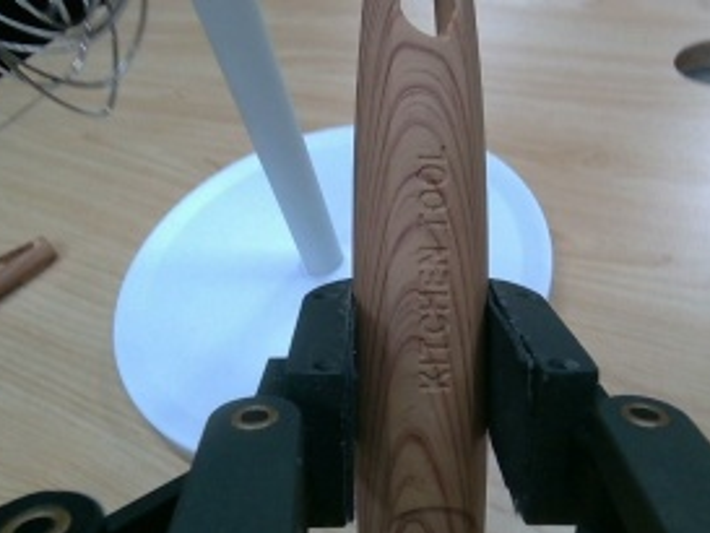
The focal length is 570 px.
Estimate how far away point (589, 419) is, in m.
0.075
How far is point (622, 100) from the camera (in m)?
0.320
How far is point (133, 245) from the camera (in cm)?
31.7
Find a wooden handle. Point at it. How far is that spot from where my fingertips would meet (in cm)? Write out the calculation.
Where the fingertips would meet: pixel (430, 344), depth: about 11.2 cm
Wooden handle: pixel (420, 300), depth: about 9.0 cm
Forward = object depth - fingertip depth = 9.0 - 11.2 = -2.2 cm
Right of the fingertips: about -0.3 cm
Down from the fingertips: about -0.8 cm
Total distance = sqrt(forward^2 + right^2 + down^2) = sqrt((-2.2)^2 + (-0.3)^2 + (-0.8)^2) = 2.4 cm
